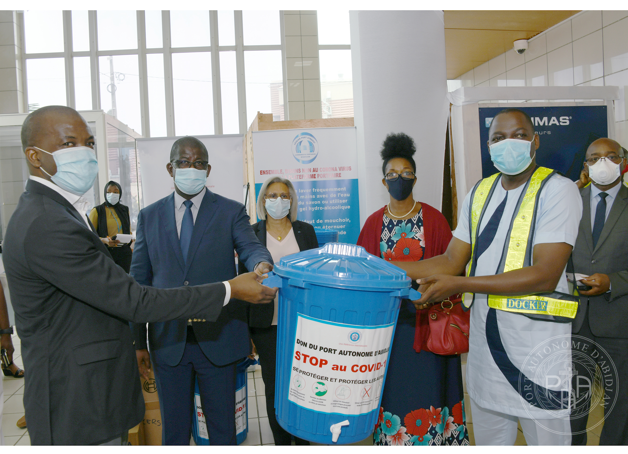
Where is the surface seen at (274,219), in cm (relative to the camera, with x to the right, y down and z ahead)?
(-25, -5, 267)

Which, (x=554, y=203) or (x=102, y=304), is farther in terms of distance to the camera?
(x=554, y=203)

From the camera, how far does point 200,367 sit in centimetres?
183

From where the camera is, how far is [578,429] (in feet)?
6.97

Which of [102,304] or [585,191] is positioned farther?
[585,191]

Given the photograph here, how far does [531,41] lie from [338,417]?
17.7 feet

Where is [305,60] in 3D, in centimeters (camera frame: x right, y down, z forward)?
(-18, -339, 855)

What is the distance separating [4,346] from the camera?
2012mm

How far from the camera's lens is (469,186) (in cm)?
321

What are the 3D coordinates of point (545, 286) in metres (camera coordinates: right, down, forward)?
(0.82, 0.21, 1.48)

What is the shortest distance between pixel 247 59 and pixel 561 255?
27.6ft

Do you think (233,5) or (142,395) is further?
(233,5)

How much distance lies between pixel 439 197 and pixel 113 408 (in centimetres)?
270

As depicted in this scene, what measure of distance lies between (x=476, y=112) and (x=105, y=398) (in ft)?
10.0

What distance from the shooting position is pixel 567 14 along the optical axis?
4.20m

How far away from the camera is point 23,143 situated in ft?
4.42

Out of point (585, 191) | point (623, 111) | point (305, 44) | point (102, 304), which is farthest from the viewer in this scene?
point (305, 44)

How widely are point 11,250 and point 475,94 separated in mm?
3112

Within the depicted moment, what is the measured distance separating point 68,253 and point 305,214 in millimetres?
2528

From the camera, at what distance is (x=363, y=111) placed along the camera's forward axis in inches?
130

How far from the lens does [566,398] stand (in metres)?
1.54

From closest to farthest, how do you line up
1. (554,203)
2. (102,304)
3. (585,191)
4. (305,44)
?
(102,304), (554,203), (585,191), (305,44)

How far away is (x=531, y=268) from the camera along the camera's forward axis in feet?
4.87
